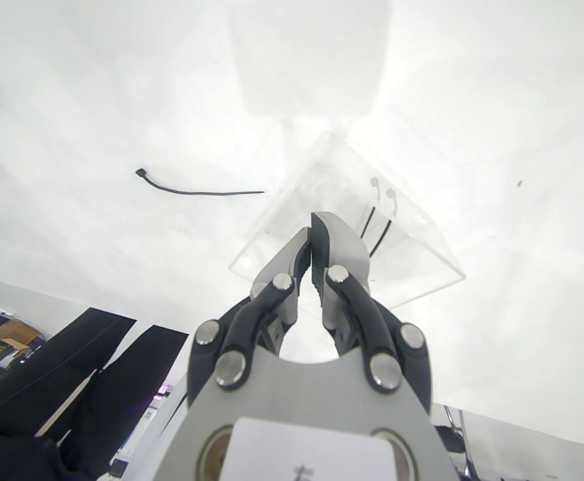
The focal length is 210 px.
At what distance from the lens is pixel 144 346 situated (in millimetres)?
723

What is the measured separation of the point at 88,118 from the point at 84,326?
2.729ft

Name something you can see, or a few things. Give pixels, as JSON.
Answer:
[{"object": "black zip tie", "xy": [196, 192]}, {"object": "clear box", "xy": [410, 259]}]

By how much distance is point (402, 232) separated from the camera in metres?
0.140

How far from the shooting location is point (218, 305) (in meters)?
0.248

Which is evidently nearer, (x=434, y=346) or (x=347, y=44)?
(x=347, y=44)

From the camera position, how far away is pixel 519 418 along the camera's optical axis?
0.289m

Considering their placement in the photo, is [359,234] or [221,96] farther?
[359,234]

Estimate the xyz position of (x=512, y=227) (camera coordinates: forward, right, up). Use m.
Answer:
(0.124, 0.124, -0.001)

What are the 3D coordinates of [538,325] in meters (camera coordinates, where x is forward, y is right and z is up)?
(0.171, 0.193, -0.085)

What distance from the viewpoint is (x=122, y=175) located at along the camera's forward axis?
0.152m

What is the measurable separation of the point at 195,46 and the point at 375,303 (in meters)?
0.141

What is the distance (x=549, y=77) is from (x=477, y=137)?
0.030 meters

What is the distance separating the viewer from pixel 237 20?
9.0 centimetres

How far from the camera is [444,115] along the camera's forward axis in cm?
9.7

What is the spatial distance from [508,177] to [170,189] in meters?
0.213

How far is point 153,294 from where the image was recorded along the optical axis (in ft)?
0.839
